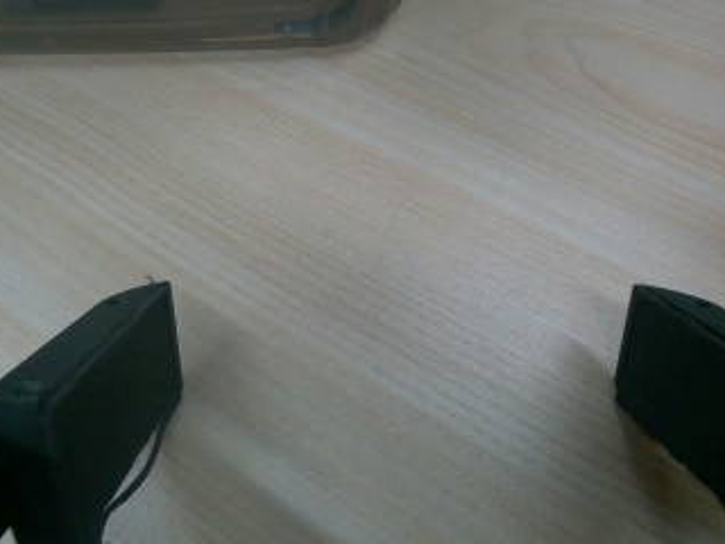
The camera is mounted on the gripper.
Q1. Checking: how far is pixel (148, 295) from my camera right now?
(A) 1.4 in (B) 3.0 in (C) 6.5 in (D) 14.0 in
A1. B

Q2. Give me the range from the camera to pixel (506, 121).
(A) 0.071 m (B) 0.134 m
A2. B

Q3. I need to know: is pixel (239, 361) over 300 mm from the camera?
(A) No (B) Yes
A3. A

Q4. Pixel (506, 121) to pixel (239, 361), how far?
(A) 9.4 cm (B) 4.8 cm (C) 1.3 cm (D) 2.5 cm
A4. A

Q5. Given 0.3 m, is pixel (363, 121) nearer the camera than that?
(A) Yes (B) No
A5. A

